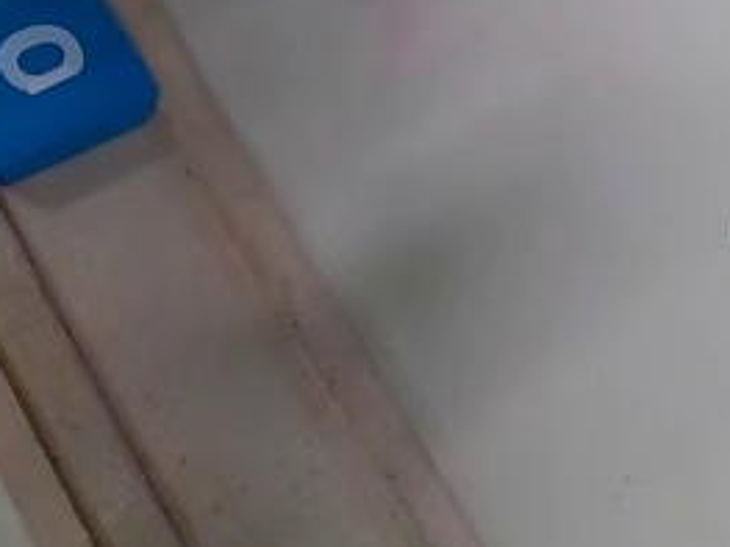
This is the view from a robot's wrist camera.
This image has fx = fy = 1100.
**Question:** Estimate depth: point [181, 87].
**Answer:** 21.3 cm.

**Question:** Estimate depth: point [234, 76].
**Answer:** 22.0 cm.

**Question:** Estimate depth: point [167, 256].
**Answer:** 19.9 cm.

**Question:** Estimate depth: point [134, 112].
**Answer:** 19.4 cm.

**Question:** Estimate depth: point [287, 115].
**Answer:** 22.2 cm.

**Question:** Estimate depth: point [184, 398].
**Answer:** 19.2 cm.

